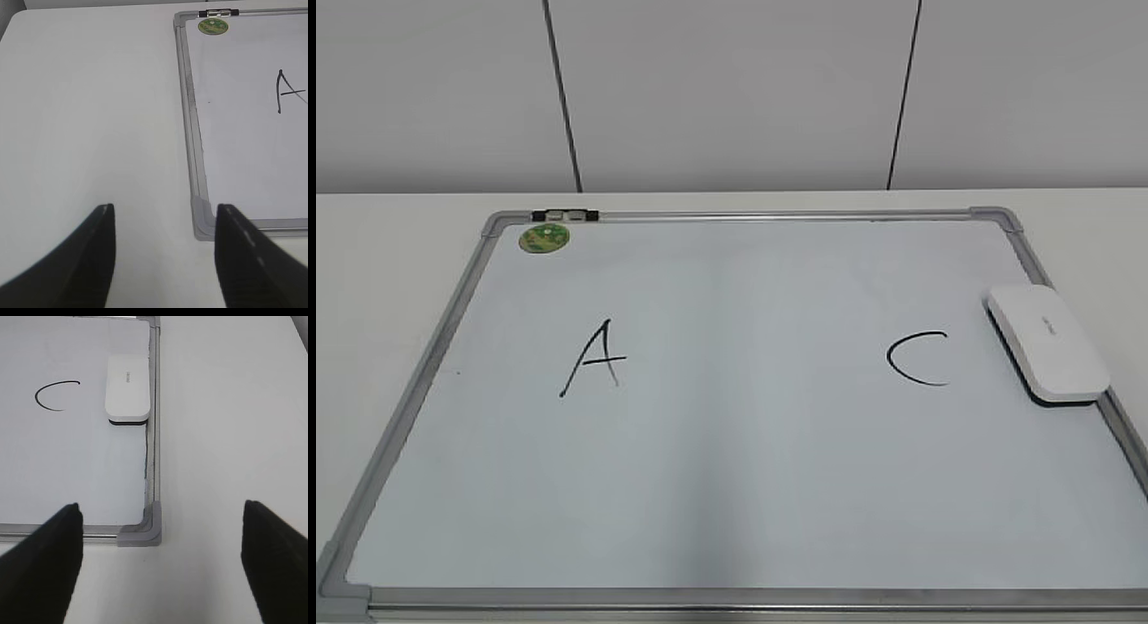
(1) How far off is the eraser located at (127, 387) from whoever took this picture? Tell me briefly.
Solution: From where the picture was taken, the eraser located at (127, 387) is about 0.452 m away.
(2) Estimate how far the eraser located at (127, 387) lies from point (76, 525) in the physical scene. Tell me briefly.
Solution: The eraser located at (127, 387) lies at a distance from point (76, 525) of about 0.367 m.
(3) Quick check: how far is point (260, 495) from point (5, 377)? Tell me briefly.
Solution: Between point (260, 495) and point (5, 377), the distance is 0.405 m.
(4) Okay, point (112, 416) versus point (5, 377): which one's closer to the camera? Tell me briefly.
Solution: Depth-wise, of point (112, 416) and point (5, 377), the nearer is point (112, 416).
(5) I'm trying to figure out if point (106, 371) or point (246, 525) is closer to the camera. Which? Tell me briefly.
Solution: In the depth comparison of point (106, 371) and point (246, 525), the closer one is point (246, 525).
(6) Estimate the camera's range to point (201, 455). Tell me briefly.
Solution: Point (201, 455) has a depth from the camera of 0.415 m.
